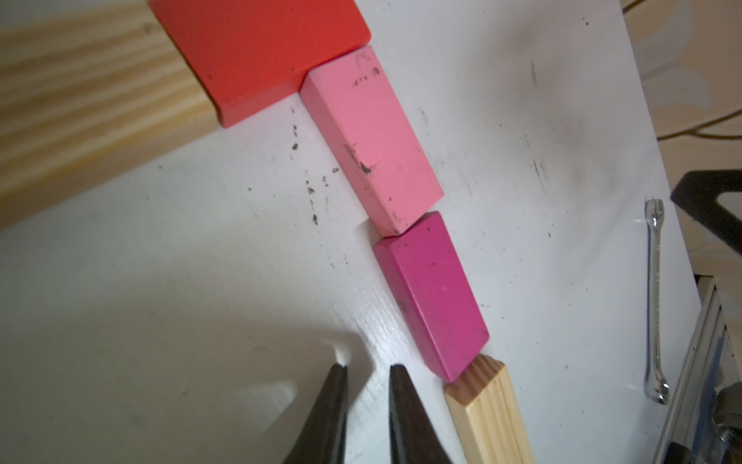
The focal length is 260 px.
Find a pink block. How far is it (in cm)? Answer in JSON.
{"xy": [346, 92], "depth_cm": 9.0}
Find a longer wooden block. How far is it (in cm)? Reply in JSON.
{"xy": [480, 397], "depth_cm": 11.2}
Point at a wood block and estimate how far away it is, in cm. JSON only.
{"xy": [104, 99], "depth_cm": 6.1}
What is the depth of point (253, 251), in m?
0.085
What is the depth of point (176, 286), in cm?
7.6
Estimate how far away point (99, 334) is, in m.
0.068
